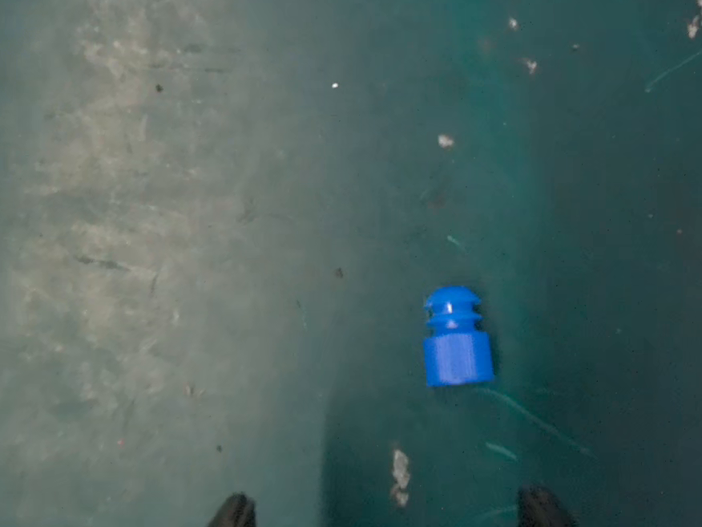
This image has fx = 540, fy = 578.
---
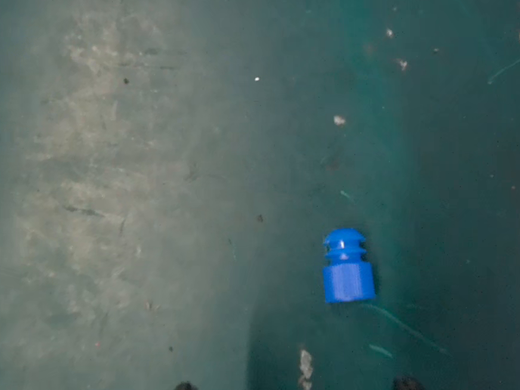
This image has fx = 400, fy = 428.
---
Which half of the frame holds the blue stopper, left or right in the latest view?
right
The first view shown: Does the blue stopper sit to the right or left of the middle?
right
